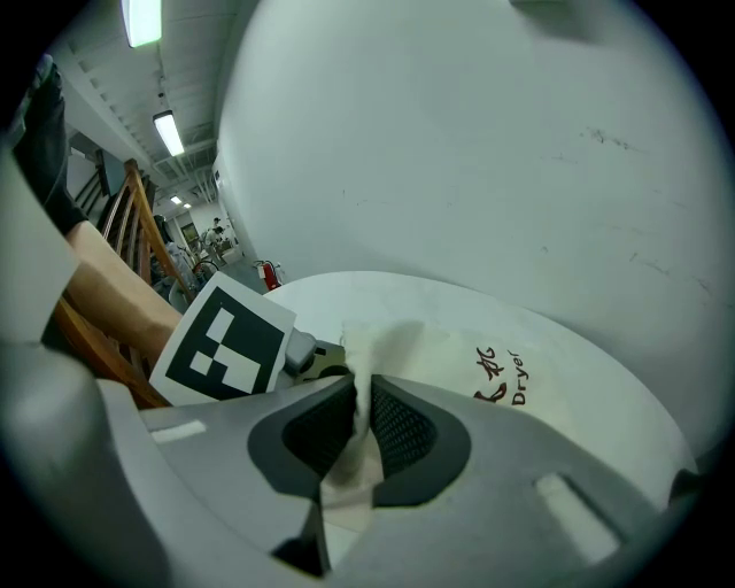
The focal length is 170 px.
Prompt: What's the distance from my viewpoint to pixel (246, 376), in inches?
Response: 3.1 in or so.

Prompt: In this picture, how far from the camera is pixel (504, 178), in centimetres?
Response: The depth is 20.1 cm.

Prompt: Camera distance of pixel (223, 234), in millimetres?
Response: About 3740 mm from the camera.

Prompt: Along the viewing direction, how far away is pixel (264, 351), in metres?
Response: Pixel (264, 351) sits about 0.090 m away.

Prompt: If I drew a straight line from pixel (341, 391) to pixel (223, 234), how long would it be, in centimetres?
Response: approx 554.7 cm

